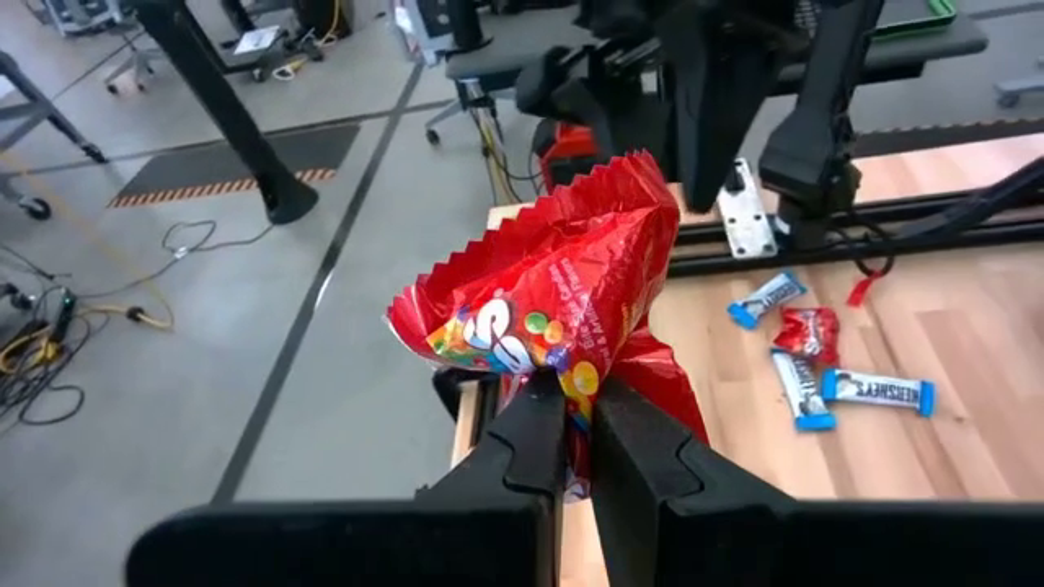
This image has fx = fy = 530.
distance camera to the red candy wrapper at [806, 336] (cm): 54
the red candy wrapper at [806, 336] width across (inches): 2
